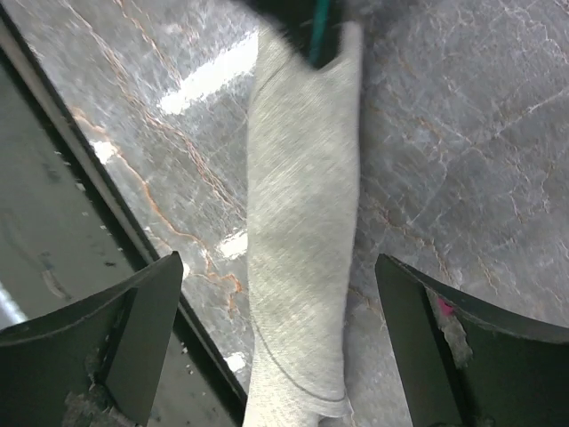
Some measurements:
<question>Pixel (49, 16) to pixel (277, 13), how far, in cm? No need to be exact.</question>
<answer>16</answer>
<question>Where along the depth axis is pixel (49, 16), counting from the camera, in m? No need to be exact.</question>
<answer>0.20</answer>
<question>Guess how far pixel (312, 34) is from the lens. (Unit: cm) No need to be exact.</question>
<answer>12</answer>
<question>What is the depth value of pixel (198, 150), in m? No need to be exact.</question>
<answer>0.20</answer>
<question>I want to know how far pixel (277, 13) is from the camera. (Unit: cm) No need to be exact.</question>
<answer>12</answer>
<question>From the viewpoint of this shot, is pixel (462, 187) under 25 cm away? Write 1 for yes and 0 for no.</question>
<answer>1</answer>
